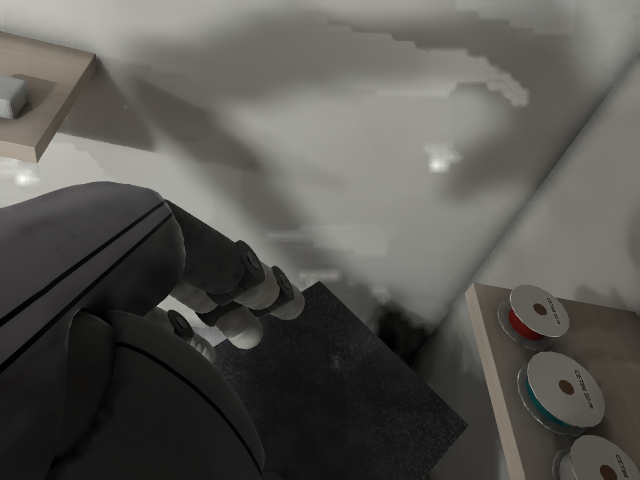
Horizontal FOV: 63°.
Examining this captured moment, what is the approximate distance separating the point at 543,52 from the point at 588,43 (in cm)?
5.9

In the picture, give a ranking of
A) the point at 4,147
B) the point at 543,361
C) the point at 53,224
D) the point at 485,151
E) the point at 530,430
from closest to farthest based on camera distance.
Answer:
the point at 53,224, the point at 530,430, the point at 543,361, the point at 4,147, the point at 485,151

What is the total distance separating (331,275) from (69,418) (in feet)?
3.238

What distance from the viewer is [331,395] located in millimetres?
781

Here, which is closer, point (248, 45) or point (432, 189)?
point (248, 45)

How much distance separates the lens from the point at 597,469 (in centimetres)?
43.8

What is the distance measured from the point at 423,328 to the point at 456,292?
0.140m

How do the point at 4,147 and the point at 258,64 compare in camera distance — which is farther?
the point at 258,64

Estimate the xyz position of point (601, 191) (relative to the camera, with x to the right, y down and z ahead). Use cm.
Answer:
(39.9, -6.9, 73.7)

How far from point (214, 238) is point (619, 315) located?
625 mm

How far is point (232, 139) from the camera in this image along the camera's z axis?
0.817 m

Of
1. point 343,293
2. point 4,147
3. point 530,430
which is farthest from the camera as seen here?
point 343,293

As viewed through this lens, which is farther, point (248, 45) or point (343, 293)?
point (343, 293)

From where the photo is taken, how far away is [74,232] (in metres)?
0.083

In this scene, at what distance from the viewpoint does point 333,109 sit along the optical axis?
2.555ft

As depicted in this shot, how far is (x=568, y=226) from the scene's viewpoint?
79.4 cm

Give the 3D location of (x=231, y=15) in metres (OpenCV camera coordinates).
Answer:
(-0.115, -0.293, 0.679)

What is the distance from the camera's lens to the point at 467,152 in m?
0.835

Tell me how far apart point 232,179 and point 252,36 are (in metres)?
0.252

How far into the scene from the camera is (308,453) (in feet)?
2.334

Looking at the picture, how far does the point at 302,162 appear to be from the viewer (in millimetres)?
849

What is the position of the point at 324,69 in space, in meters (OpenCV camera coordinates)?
(0.006, -0.240, 0.733)

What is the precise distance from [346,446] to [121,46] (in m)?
0.634
